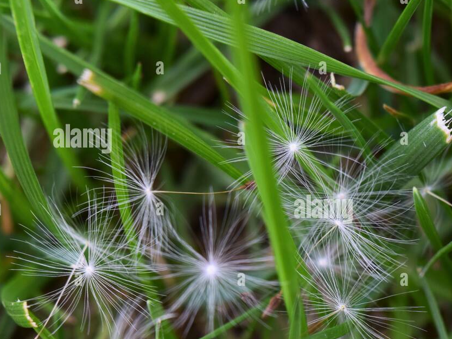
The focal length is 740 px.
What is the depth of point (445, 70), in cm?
9.8
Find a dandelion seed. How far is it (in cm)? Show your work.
Position in the image: (217, 268)
Opposite edges: (187, 322), (243, 217)
Size in the image = sqrt((243 - 187)**2 + (322 - 217)**2) = 119 px
Physical size ~ 1.4 cm
Distance from the camera = focal length * physical size / size in the image = 740 * 1.4 / 119 = 8.7 cm
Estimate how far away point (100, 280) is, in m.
0.080
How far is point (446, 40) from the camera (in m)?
0.102
